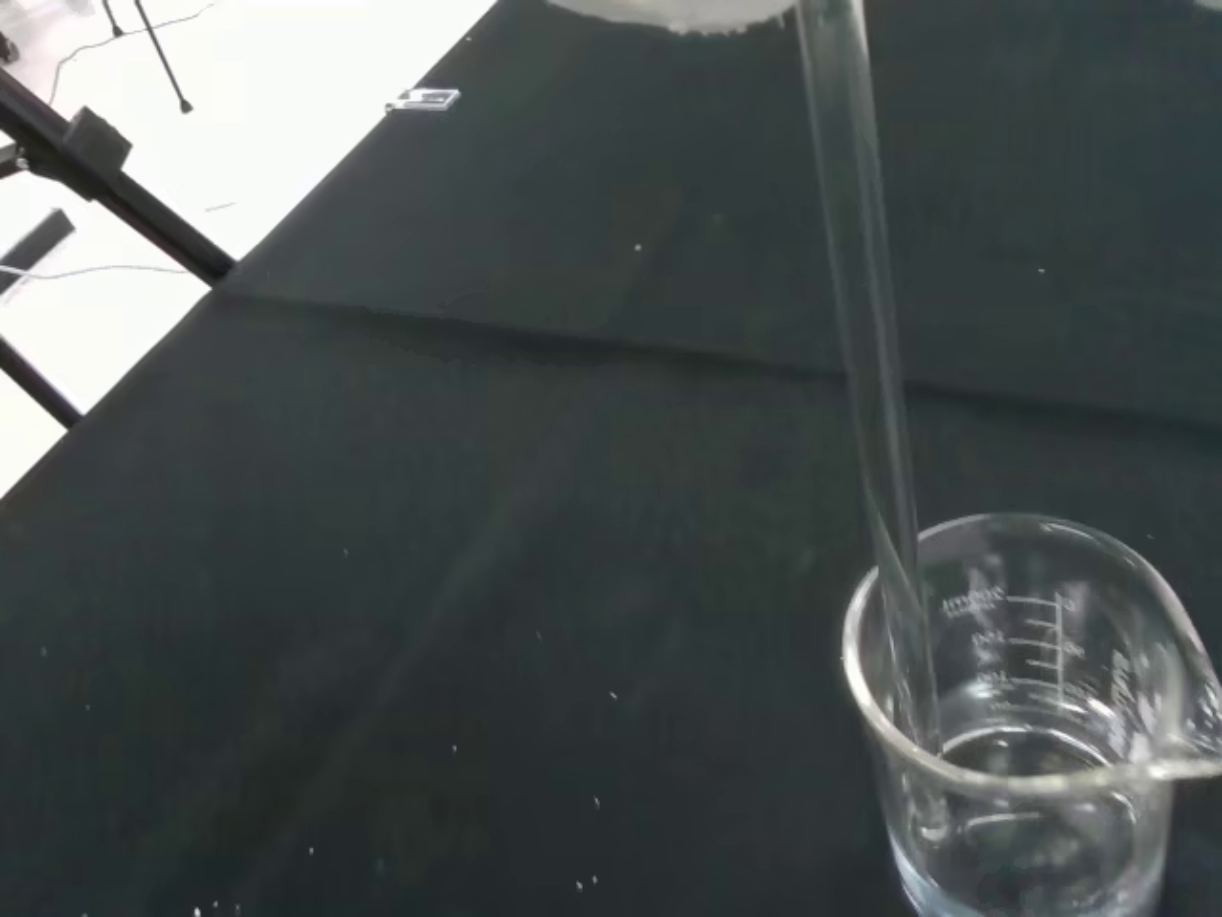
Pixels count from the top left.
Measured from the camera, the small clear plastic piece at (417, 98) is 70.5 cm away.
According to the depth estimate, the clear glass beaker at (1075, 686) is 28.8 cm from the camera.
